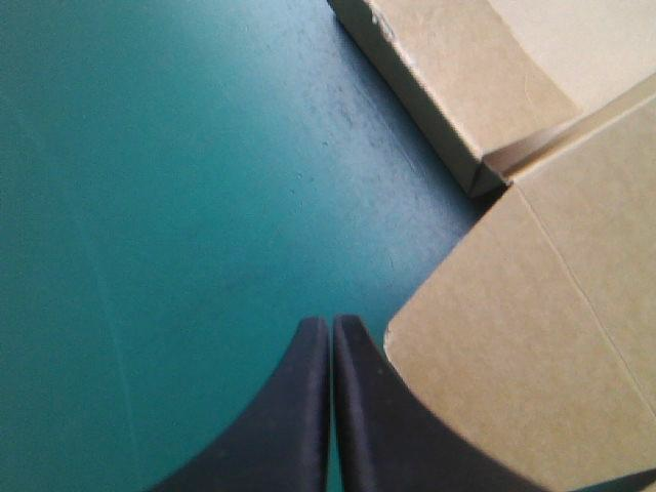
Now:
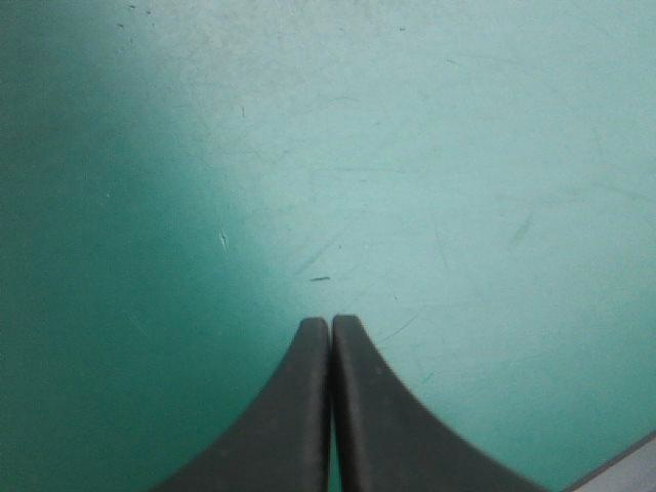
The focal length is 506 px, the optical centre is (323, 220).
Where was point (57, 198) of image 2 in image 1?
[265, 335]
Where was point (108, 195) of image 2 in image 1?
hidden
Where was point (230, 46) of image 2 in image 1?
[378, 208]
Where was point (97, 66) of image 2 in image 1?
[281, 228]
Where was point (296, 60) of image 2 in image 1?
[433, 219]
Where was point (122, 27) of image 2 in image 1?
[295, 194]
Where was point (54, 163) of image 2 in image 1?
[259, 307]
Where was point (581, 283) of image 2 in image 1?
out of view
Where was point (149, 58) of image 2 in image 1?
[317, 221]
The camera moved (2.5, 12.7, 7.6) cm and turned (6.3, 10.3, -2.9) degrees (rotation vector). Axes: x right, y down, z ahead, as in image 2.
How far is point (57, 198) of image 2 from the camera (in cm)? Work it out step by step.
Same point in image 1: (265, 335)
Lens distortion: small
Without the rotation = (265, 335) rotated by (-6.3, -10.3, 2.9) degrees = (159, 396)
Parallax in y = 396 − 198 = 198 px
Pixels from centre = 396 − 220 = 176 px
Depth = (focal length × move down − pixels from centre × move ahead) ÷ parallax = (506 × 12.7 − 176 × 7.6) ÷ 198 = (6426.2 − 1337.6) ÷ 198 = 5088.6 ÷ 198 = 25.7 cm
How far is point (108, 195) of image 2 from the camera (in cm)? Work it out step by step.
Same point in image 1: hidden, so can't triangulate
Estimated depth ≈ 25.8 cm
